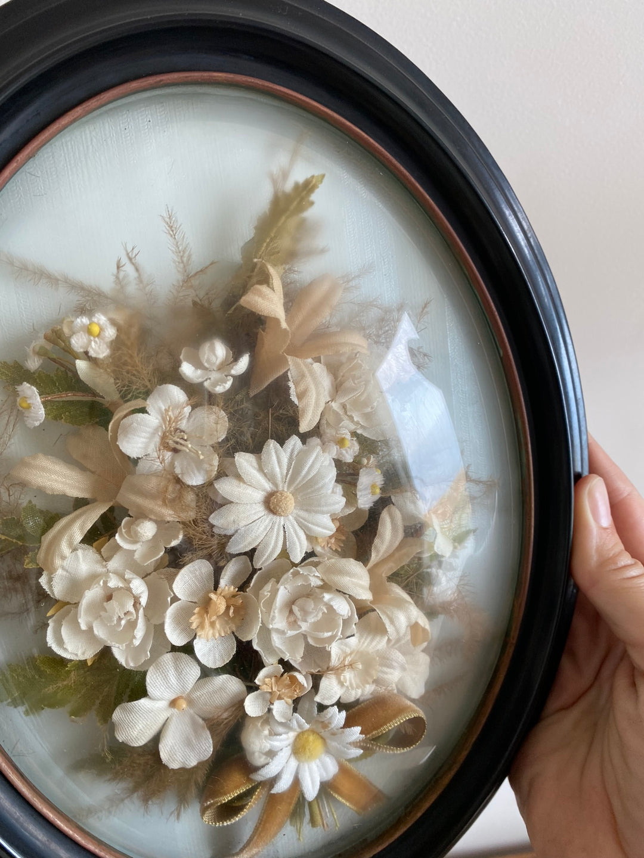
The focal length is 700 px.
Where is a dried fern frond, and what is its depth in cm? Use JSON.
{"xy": [276, 232], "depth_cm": 22.8}
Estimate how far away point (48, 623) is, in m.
0.22
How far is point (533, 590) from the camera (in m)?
0.26
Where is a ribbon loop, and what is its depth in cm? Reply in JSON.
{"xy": [387, 721], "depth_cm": 24.9}
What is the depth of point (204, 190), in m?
0.22
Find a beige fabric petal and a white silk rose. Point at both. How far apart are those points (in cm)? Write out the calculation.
Beige fabric petal: at (60, 478), depth ≈ 21.6 cm
White silk rose: at (107, 608), depth ≈ 21.4 cm
Difference across the image ≈ 4.2 cm
Depth difference = 21.6 - 21.4 = 0.2 cm
Total distance = √(difference across the image² + depth difference²) = √(4.2² + 0.2²) = 4.2 cm
